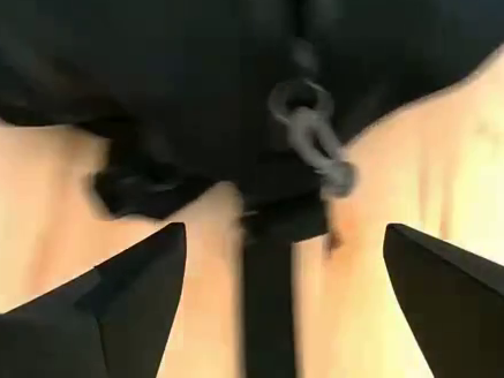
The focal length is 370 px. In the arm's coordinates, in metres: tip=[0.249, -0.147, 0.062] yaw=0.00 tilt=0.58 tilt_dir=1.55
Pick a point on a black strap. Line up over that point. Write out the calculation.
Black strap: at (266, 302)
Going straight down, the gripper lands at: (264, 247)
Error right in the picture ≈ 0.001 m
Error up in the picture ≈ -0.024 m
Picture right, in the arm's axes = (cos(yaw), sin(yaw)) = (cos(0.00), sin(0.00)) = (1.000, 0.000)
Picture up, in the arm's axes = (-sin(yaw), cos(yaw)) = (0.000, 1.000)
Move = error right × picture right + error up × picture up = 0.001 × (1.000, 0.000) + (-0.024) × (0.000, 1.000) = (0.001, -0.024) m
Goal = tip + move = (0.249, -0.147) + (0.001, -0.024) = (0.250, -0.171) m
Distance to move = √(0.001² + (-0.024)²) = 0.024 m
Lined up to begin with (within 0.02 m)? 0.024 ≥ 0.02, so no
